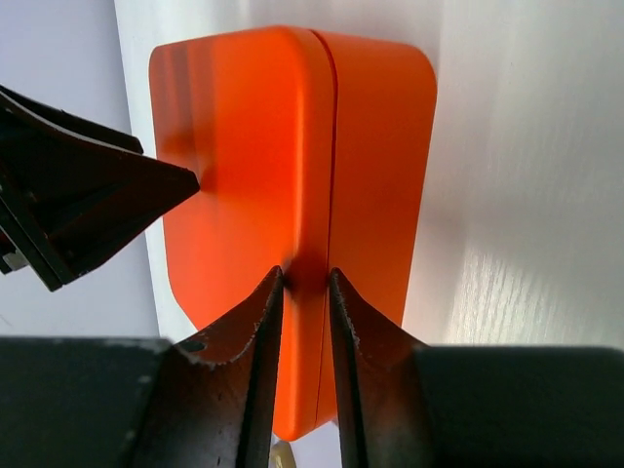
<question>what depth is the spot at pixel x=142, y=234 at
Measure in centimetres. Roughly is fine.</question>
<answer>67 cm.</answer>
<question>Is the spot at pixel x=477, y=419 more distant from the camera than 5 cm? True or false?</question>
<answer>False.</answer>
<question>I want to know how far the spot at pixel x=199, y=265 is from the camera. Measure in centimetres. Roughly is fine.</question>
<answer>23 cm.</answer>
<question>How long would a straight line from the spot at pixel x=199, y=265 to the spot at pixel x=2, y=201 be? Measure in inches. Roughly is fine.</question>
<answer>4 in.</answer>
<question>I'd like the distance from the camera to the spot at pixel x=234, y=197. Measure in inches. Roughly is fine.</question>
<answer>7 in.</answer>
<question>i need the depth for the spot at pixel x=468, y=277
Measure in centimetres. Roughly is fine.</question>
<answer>16 cm.</answer>
